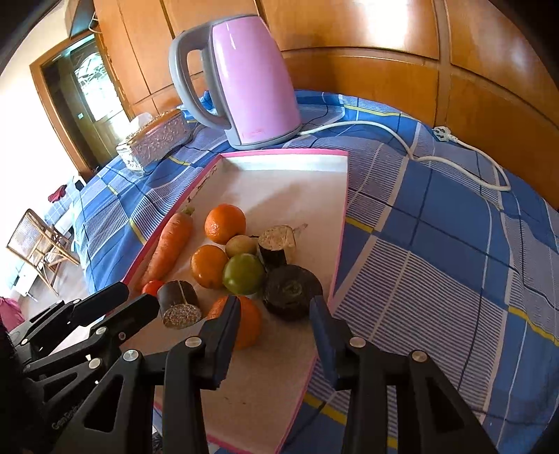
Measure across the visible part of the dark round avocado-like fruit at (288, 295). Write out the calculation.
Physical span ≈ 3.8 cm
Edges: (277, 316), (304, 268)
Span in pixels = √((304 - 277)² + (316 - 268)²) = 55 px
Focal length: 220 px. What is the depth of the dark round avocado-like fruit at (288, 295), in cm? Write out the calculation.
Distance from the camera = focal length · physical span / span in pixels = 220 · 3.8 / 55 = 15.2 cm
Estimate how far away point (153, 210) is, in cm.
28.9
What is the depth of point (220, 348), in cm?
7.7
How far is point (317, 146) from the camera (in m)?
0.282
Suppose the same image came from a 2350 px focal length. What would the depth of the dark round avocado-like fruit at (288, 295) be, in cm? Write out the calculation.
Distance from the camera = focal length · physical span / span in pixels = 2350 · 3.8 / 55 = 162.4 cm
